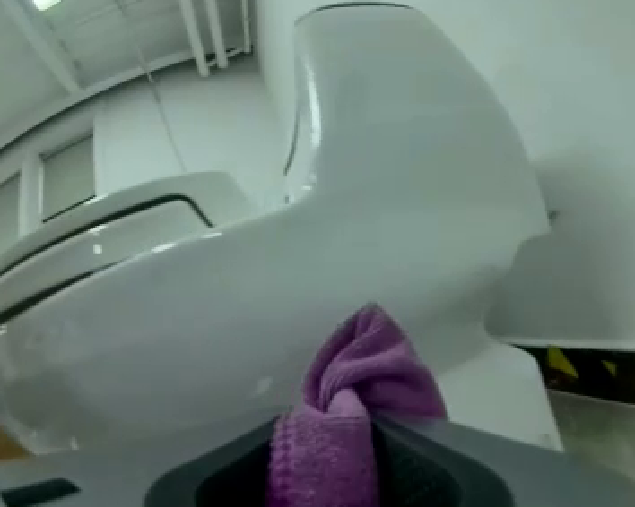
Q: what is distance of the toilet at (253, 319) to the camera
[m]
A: 0.153 m.
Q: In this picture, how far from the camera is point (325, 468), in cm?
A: I'd say 6.9 cm.
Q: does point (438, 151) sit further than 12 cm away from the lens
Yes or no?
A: yes
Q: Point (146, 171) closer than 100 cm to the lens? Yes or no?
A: no
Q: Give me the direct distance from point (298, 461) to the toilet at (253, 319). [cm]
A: Looks like 9.1 cm.
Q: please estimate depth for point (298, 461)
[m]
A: Depth: 0.071 m.
